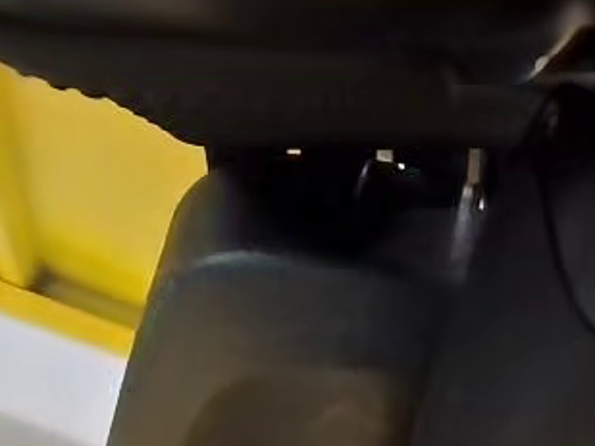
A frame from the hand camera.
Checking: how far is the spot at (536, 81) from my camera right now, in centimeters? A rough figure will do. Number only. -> 6
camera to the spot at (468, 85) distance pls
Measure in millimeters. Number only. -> 60
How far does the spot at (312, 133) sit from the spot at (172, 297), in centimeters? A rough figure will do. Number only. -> 3
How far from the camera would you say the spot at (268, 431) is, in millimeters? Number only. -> 82
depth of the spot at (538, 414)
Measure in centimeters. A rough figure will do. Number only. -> 6
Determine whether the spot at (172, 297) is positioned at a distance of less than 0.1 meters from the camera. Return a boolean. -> true
